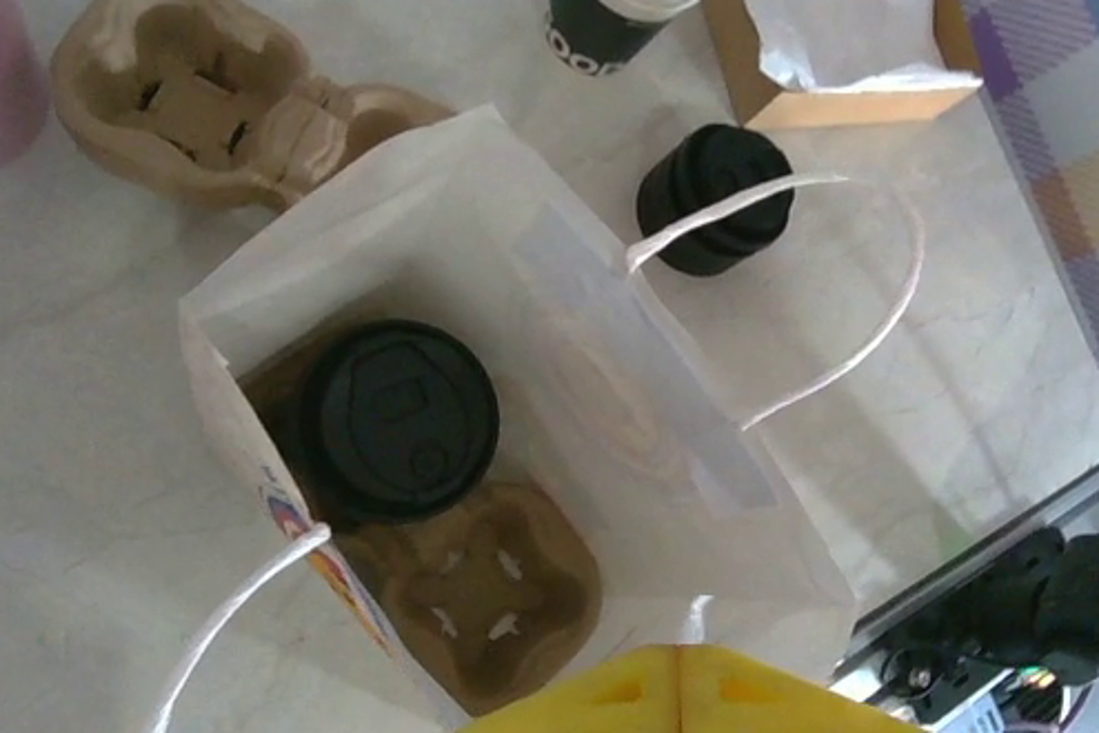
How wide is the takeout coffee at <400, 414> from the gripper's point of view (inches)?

3.3 in

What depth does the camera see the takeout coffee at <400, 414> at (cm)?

36.7 cm

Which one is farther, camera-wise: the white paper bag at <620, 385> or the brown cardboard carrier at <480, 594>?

the brown cardboard carrier

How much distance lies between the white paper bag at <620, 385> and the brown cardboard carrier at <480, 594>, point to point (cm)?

21.7 cm

